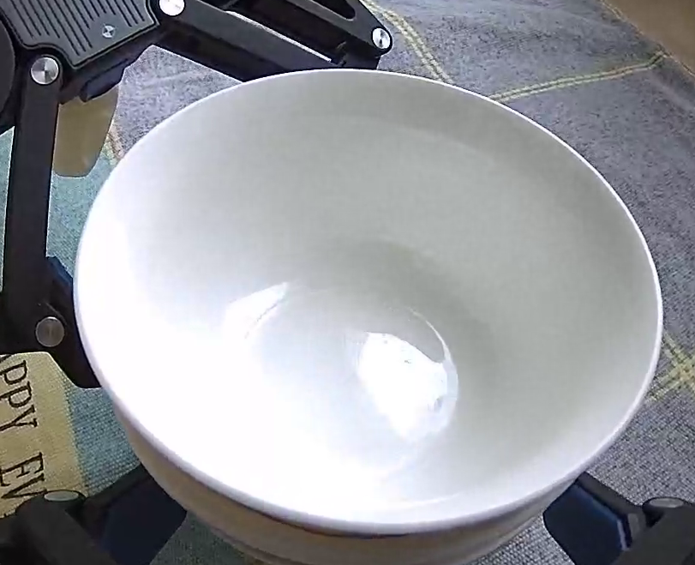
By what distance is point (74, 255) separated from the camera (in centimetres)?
22.5

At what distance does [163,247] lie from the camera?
119mm

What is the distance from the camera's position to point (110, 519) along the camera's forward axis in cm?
10.0

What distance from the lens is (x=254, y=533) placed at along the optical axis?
0.084 metres

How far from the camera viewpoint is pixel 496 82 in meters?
0.290

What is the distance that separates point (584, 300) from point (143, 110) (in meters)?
0.223

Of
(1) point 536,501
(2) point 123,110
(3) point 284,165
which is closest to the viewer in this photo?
(1) point 536,501

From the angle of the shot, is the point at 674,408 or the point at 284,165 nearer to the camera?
the point at 284,165

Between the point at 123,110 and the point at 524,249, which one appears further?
the point at 123,110

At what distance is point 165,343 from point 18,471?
104 millimetres

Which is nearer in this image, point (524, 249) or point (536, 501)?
point (536, 501)

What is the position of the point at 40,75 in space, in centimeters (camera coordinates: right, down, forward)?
(-7.0, -4.8, 13.0)

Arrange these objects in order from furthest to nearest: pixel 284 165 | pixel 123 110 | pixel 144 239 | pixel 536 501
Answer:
pixel 123 110 > pixel 284 165 > pixel 144 239 > pixel 536 501

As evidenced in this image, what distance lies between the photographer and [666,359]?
198mm

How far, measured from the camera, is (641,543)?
74 mm

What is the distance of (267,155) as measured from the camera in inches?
5.31

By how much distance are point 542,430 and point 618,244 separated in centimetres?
3.8

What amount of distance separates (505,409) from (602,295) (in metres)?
0.030

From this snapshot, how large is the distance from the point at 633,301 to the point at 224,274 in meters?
0.081

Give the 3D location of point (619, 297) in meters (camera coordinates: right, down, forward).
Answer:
(0.050, 0.002, 0.110)

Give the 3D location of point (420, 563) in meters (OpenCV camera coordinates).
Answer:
(0.011, 0.042, 0.088)

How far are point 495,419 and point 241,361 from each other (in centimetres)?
5.3

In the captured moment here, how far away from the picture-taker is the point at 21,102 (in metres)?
0.128
